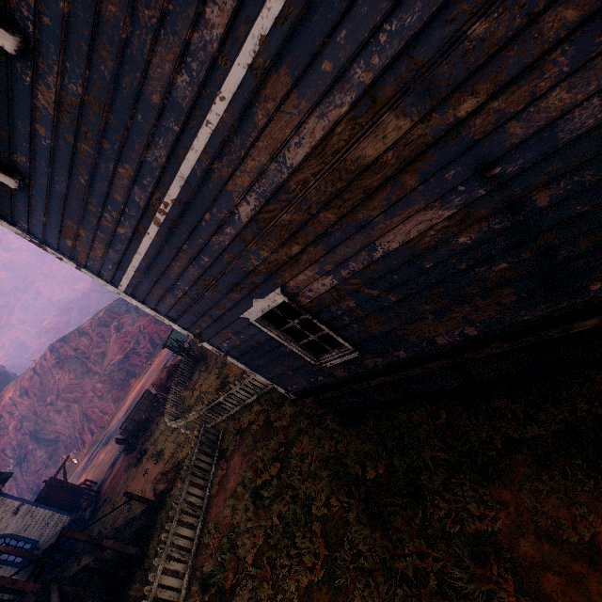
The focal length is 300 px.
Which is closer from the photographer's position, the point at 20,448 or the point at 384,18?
the point at 384,18

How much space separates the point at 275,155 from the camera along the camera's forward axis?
276 centimetres

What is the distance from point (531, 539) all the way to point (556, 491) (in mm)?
615

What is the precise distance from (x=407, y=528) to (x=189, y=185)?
546 cm

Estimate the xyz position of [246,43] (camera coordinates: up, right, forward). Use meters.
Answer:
(1.88, -0.40, 2.20)

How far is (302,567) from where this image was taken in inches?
203

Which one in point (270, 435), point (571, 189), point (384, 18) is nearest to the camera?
point (384, 18)

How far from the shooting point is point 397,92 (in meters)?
2.22

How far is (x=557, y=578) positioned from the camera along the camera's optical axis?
3.20 m

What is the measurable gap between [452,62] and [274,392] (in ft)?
30.2

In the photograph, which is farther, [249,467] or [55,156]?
[249,467]

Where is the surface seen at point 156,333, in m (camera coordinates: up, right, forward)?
(-4.88, -21.71, 45.25)

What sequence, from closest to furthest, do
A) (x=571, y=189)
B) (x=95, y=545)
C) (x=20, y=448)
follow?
(x=571, y=189), (x=95, y=545), (x=20, y=448)

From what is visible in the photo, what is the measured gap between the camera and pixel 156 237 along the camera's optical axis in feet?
12.9

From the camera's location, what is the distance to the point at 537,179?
7.87 feet

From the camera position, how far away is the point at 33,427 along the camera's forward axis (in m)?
47.2

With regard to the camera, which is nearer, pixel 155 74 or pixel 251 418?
pixel 155 74

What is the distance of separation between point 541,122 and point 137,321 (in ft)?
171

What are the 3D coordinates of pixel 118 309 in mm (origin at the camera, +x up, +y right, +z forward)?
(-1422, -28968, 47906)

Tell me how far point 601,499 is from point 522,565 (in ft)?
3.78

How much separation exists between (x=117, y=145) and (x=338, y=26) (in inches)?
94.0

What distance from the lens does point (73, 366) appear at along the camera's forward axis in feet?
149

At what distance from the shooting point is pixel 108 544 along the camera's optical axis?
31.2ft
